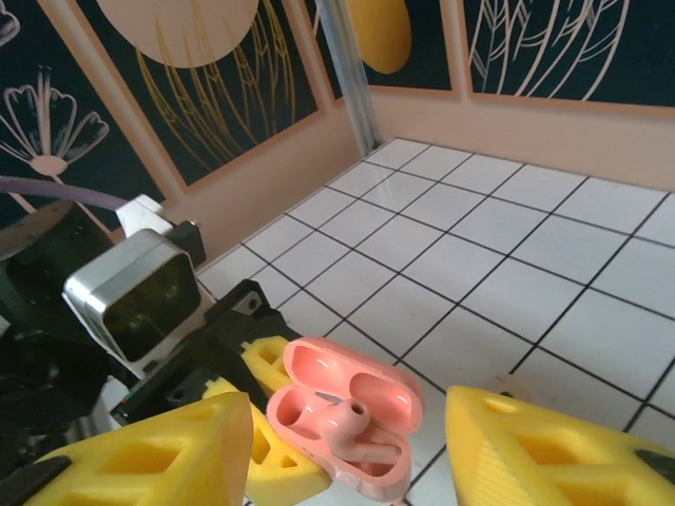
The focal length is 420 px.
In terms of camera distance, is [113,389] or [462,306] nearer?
[462,306]

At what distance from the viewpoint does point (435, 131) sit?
2.596ft

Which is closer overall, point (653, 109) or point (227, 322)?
point (227, 322)

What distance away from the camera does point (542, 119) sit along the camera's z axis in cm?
60.4

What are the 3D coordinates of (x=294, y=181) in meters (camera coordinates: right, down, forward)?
(-0.088, -0.157, 0.868)

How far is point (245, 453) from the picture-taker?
0.089 meters

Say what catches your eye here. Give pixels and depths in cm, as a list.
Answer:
- metal post (343, 62): 82.8 cm
- case (375, 386): 15.2 cm

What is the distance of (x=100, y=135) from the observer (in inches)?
25.00

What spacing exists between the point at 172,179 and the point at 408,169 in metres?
0.423

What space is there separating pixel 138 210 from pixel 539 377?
378 millimetres

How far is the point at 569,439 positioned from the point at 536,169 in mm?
666

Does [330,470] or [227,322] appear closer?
[330,470]

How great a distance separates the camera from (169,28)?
2.110ft

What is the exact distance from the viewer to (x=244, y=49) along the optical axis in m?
0.721

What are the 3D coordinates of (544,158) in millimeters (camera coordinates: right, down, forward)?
(322, -153, 641)

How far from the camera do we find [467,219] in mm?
609

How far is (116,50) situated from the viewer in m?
0.611

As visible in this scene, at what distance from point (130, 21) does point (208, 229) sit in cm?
35.0
